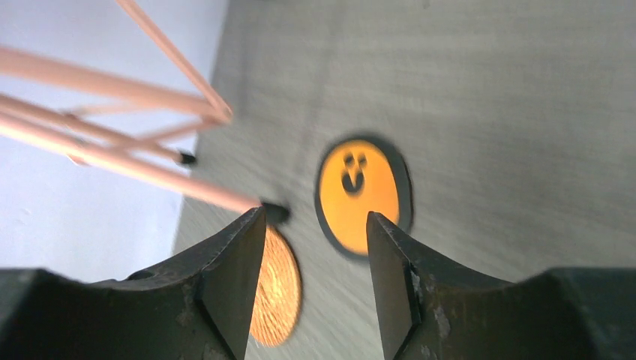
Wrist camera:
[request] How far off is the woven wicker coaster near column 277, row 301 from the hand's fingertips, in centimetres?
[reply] The woven wicker coaster near column 277, row 301 is 15.0 centimeters away.
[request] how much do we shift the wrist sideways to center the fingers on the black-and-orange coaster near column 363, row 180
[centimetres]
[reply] 3.2 centimeters to the right, approximately.
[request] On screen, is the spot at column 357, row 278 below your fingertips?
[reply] Yes.
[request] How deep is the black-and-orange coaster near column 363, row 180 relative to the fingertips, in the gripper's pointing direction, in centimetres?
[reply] Looks like 5.6 centimeters.
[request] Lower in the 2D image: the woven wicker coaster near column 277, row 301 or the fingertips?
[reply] In the 2D image, the woven wicker coaster near column 277, row 301 appears lower than the fingertips.
